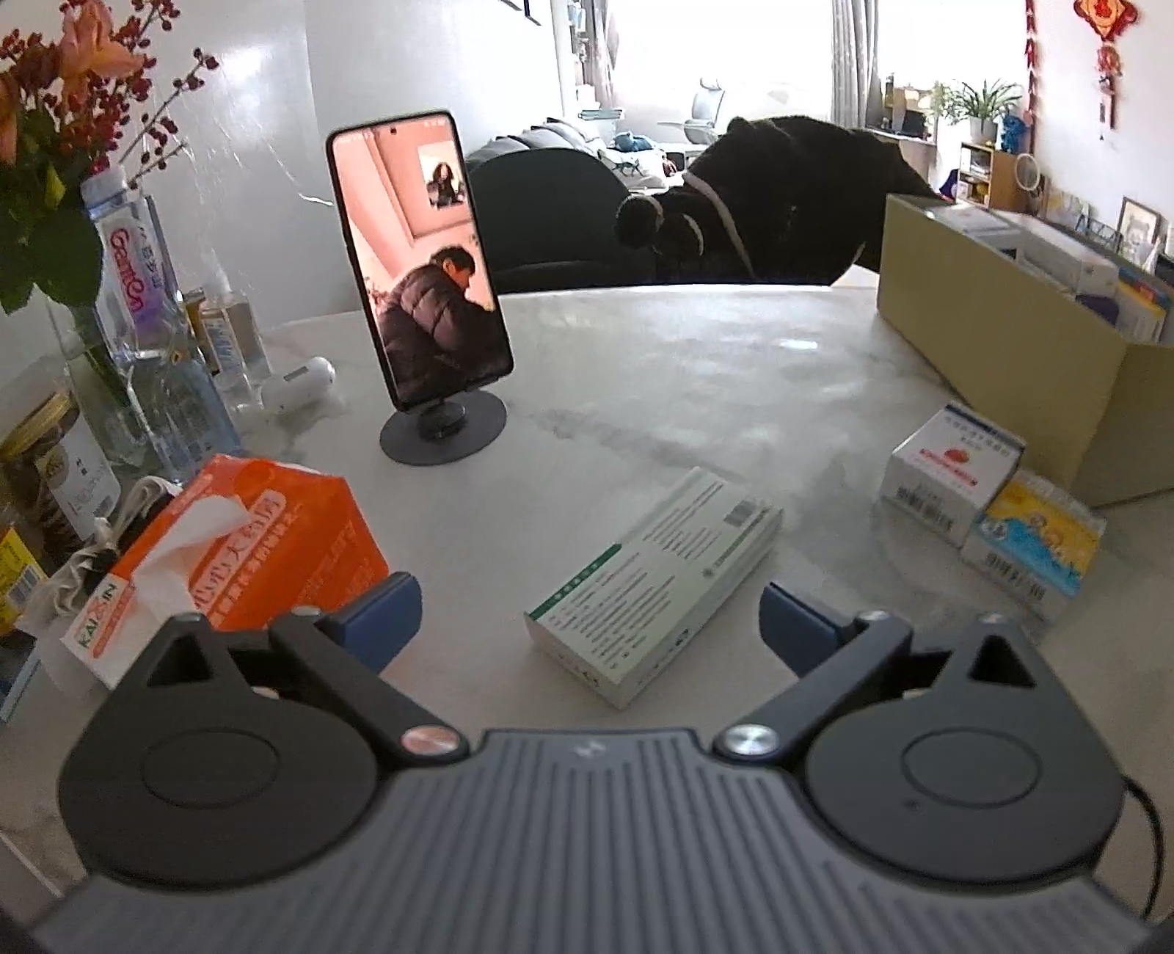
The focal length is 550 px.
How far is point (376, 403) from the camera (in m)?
0.387
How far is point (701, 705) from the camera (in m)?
0.189
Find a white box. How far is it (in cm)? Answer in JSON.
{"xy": [633, 607], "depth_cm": 20.3}
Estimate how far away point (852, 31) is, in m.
3.204
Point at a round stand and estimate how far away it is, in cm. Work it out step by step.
Position in the image: (454, 428)
Edge pixels: (382, 450), (506, 412)
Size in pixels = √((506 − 382)² + (450 − 412)²) = 130 px
Actual size ≈ 8.6 cm
Depth = focal length × actual size / size in pixels = 550 × 8.6 / 130 = 36.4 cm
